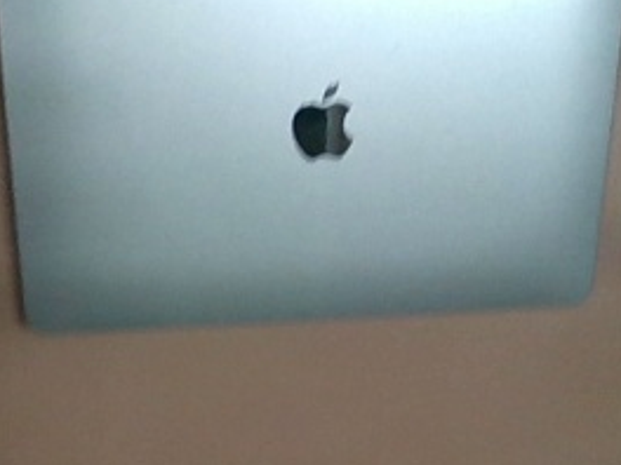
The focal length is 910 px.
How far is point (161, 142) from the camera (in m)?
0.446
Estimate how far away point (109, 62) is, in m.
0.431
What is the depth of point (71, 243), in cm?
45.9
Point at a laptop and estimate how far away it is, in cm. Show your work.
Location: (295, 106)
Edge pixels: (4, 115), (611, 103)
Span in pixels = √((611 - 4)² + (115 - 103)²) = 607 px
Real span ≈ 30.2 cm
Depth = focal length · real span / span in pixels = 910 · 30.2 / 607 = 45.3 cm
